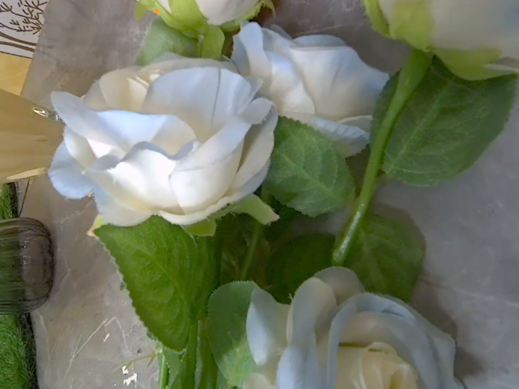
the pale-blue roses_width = 3.0 inches.
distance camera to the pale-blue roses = 5.7 inches.
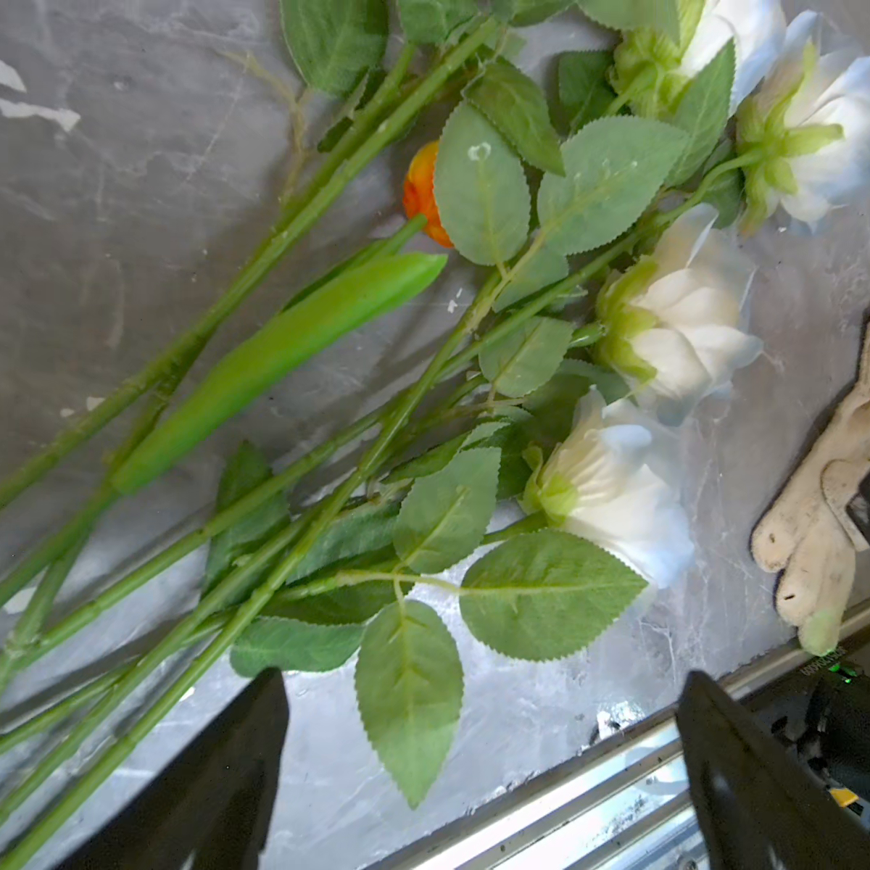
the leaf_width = 1.3 inches.
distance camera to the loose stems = 5.9 inches.
